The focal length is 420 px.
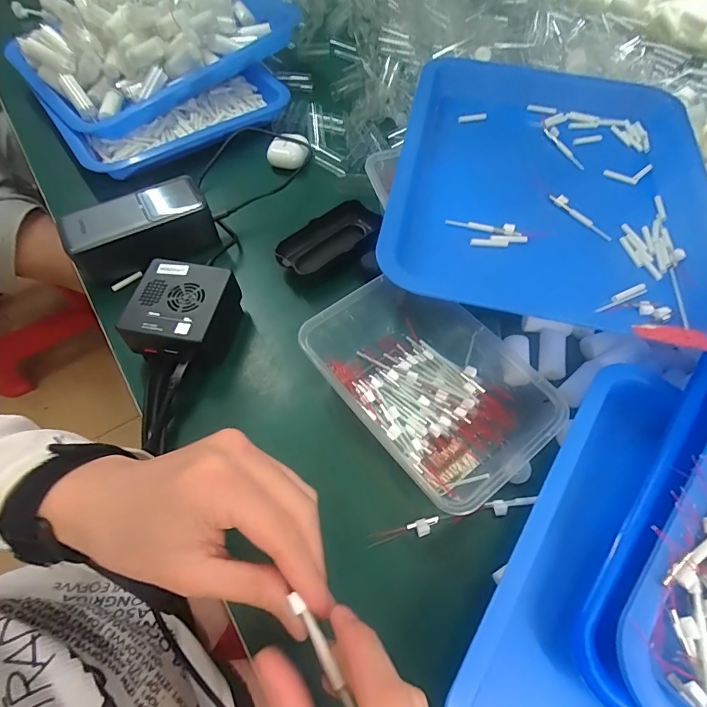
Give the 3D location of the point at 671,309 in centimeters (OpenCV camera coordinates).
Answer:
(23.9, -3.3, 31.5)

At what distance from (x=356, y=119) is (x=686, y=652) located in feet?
1.852

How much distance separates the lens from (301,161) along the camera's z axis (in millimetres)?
491

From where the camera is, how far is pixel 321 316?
0.316 meters

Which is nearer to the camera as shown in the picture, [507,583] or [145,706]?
[507,583]

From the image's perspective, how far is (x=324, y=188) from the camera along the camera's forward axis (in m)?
0.483

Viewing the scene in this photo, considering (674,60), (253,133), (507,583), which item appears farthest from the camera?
(674,60)

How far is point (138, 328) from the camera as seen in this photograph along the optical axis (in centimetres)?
32.4

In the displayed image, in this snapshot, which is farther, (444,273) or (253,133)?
(253,133)

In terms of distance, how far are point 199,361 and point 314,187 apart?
25.1 centimetres

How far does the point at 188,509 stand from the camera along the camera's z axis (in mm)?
165

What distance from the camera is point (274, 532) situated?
174mm

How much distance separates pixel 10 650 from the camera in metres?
0.241

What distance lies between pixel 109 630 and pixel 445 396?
324 millimetres

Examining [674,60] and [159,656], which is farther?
[674,60]

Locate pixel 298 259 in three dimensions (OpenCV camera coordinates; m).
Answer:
(-0.055, -0.093, 0.418)

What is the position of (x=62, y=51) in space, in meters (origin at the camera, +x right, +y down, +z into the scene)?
(-0.345, -0.358, 0.496)

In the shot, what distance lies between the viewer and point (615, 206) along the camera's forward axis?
0.376 m

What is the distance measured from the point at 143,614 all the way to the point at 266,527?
11.82 inches

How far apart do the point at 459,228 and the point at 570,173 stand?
0.483 feet

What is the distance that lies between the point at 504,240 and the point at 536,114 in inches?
8.18

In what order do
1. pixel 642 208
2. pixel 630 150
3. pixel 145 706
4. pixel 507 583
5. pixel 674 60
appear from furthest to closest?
pixel 674 60 → pixel 630 150 → pixel 642 208 → pixel 145 706 → pixel 507 583

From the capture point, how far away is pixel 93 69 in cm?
50.7
